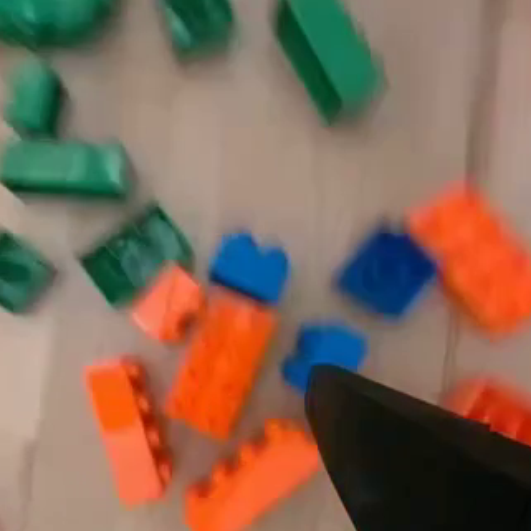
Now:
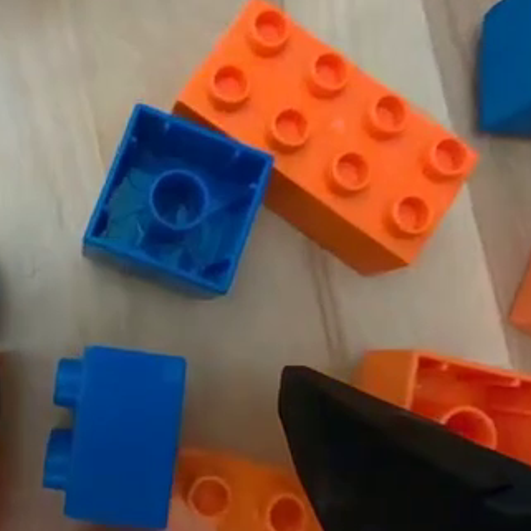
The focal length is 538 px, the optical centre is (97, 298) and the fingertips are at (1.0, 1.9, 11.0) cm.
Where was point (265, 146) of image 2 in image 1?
[447, 257]
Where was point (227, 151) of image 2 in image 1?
[419, 257]
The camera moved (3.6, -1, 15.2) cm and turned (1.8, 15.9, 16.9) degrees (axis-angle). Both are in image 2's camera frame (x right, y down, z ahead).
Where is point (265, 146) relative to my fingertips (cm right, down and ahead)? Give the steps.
Same point in image 1: (447, 257)
Lens distortion: small
Without the rotation = (447, 257) rotated by (-1.8, -15.9, -16.9) degrees = (244, 210)
Shift in y = 210 - 146 = 64 px
Pixels from centre = 210 - 298 = -88 px
Depth = (focal length × move down - pixels from centre × move ahead) / shift = (538 × (-1) - (-88) × 15.2) / 64 = (-538 - (-1337.6)) / 64 = 799.6 / 64 = 12.5 cm
Right of the camera = (x - centre x) × depth / focal length = (265 - 97) × 12.5 / 538 = 3.9 cm
Down from the camera = (y - centre y) × depth / focal length = (146 - 298) × 12.5 / 538 = -3.5 cm
From the fingertips = (right, down, depth) - fingertips = (3.9, -3.5, 12.5) - (1.0, 1.9, 11.0) = (2.9, -5.4, 1.5) cm
Would closing now pinch that exact spot? no
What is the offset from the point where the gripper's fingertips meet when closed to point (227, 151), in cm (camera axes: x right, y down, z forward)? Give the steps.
Same point in image 1: (419, 257)
Lens distortion: small
Without the rotation = (419, 257) rotated by (-1.8, -15.9, -16.9) degrees = (223, 216)
Shift in y = 216 - 151 = 65 px
Pixels from centre = 216 - 298 = -82 px
Depth = (focal length × move down - pixels from centre × move ahead) / shift = (538 × (-1) - (-82) × 15.2) / 65 = (-538 - (-1246.4)) / 65 = 708.4 / 65 = 10.9 cm
Right of the camera = (x - centre x) × depth / focal length = (227 - 97) × 10.9 / 538 = 2.6 cm
Down from the camera = (y - centre y) × depth / focal length = (151 - 298) × 10.9 / 538 = -3.0 cm
From the fingertips = (right, down, depth) - fingertips = (2.6, -3.0, 10.9) - (1.0, 1.9, 11.0) = (1.6, -4.9, -0.1) cm
Would closing now pinch that exact spot? no
